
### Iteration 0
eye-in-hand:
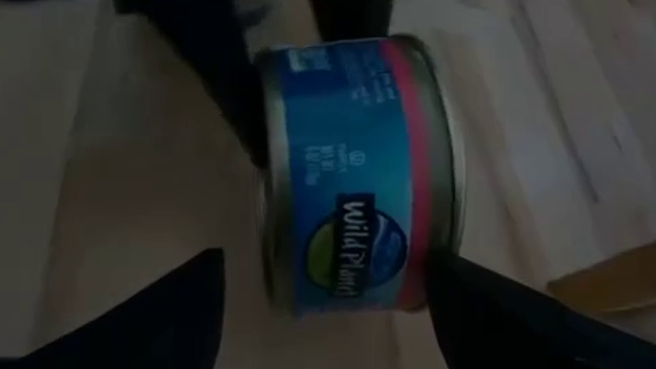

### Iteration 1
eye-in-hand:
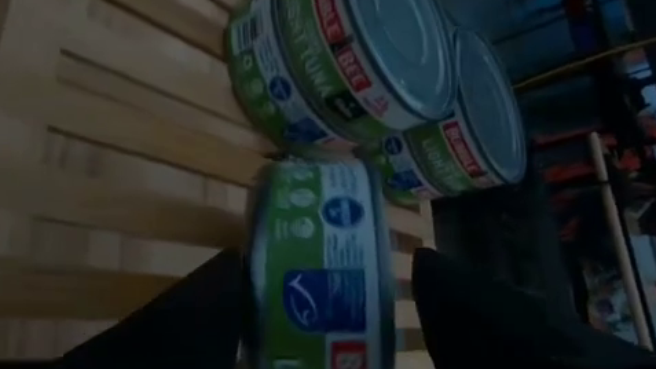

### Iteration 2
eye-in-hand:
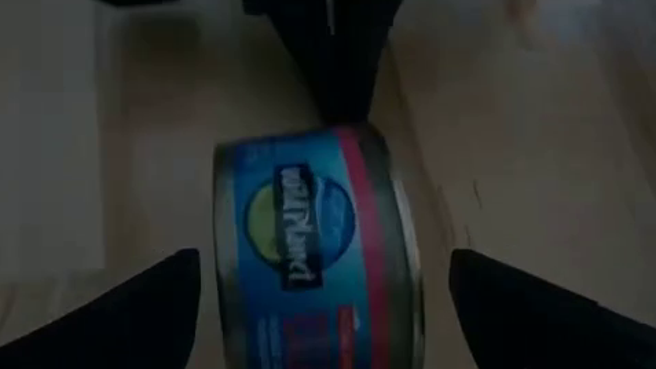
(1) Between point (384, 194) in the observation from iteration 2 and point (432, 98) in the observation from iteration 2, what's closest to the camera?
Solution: Point (384, 194) in the observation from iteration 2
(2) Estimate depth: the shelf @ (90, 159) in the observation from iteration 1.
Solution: Approx. 131 mm
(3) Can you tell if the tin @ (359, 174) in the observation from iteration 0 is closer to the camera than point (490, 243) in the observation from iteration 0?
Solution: Yep
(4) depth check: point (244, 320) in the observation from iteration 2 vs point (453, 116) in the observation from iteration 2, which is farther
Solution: Point (453, 116) in the observation from iteration 2
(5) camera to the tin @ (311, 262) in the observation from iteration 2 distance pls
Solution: Approx. 100 mm
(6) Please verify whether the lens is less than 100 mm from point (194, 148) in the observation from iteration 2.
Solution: Nope
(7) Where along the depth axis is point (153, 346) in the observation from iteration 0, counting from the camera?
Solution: Approx. 60 mm
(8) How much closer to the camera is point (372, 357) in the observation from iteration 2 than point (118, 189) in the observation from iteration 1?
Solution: 34 mm
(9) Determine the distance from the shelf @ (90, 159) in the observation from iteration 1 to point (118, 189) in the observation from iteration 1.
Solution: Approx. 13 mm
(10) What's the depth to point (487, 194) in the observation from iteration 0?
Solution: Approx. 245 mm
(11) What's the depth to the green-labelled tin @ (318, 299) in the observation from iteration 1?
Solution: Approx. 91 mm
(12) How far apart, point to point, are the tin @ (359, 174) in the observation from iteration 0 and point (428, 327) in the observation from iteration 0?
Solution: Approx. 117 mm
